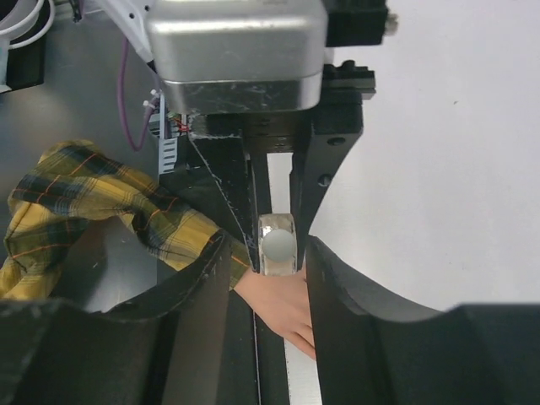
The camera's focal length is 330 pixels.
Looking at the picture, what's the actual width of the small white knob located at (278, 245) (cm)?
=> 2 centimeters
If I'm looking through this camera, how far away is the small white knob located at (278, 245) (cm)?
=> 19 centimeters
